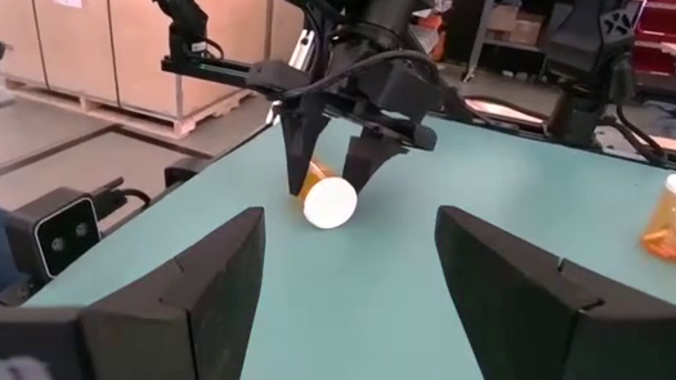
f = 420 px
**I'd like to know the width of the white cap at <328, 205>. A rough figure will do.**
4 cm.

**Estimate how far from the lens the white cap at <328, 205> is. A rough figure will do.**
34 cm.

